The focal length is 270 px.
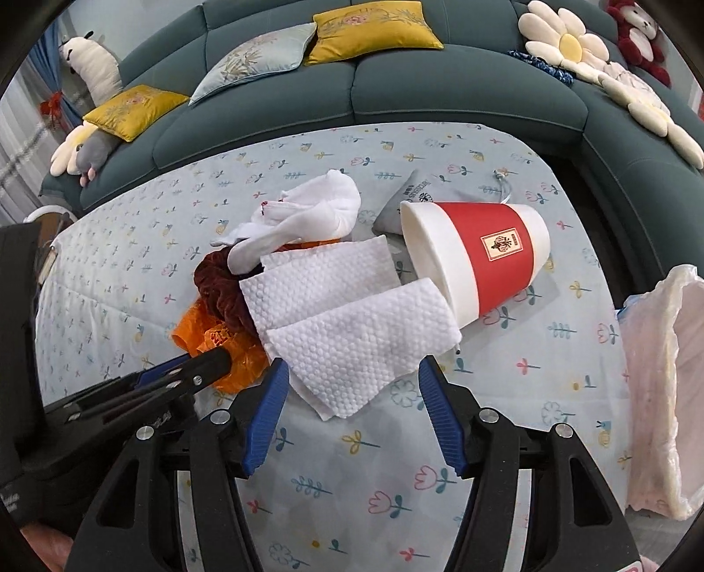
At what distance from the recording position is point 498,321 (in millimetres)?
158

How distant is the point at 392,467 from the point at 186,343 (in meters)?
0.155

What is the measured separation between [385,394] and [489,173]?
223 millimetres

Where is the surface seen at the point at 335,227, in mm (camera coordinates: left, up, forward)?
(11, 43, 165)

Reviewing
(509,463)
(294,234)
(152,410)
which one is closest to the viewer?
(509,463)

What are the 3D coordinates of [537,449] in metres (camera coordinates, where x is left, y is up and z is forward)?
(-0.058, -0.049, 0.062)

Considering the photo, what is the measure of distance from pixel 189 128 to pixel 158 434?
919mm

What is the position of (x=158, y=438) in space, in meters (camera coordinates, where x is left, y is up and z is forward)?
(0.062, -0.045, 0.062)

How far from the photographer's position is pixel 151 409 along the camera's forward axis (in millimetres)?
76

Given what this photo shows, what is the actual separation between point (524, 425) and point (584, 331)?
3.24 inches

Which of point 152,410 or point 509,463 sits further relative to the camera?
point 152,410

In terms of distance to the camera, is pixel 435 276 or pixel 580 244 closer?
pixel 435 276

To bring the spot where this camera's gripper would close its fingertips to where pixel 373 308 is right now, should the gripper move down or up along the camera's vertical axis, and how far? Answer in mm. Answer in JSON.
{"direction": "up", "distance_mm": 31}

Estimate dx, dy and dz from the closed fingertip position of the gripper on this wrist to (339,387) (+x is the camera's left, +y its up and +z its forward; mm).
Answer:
(9, -12, 11)

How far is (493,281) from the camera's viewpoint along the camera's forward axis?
141 mm

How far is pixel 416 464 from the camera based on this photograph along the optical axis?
5.06 inches

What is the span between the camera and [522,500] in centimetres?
10.2

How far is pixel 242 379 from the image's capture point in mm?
158

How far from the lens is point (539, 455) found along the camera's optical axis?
0.061 metres

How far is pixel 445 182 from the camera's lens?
22.4cm

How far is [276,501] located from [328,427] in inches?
2.42

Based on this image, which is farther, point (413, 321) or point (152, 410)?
point (413, 321)

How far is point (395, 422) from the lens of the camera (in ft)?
0.468

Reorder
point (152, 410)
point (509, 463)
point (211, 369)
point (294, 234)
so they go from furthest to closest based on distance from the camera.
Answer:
point (294, 234) > point (211, 369) > point (152, 410) > point (509, 463)

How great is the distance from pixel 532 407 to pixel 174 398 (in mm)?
189

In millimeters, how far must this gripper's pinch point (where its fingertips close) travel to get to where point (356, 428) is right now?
42

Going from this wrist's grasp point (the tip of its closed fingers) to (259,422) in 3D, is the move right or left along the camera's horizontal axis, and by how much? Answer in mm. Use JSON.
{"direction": "left", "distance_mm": 32}
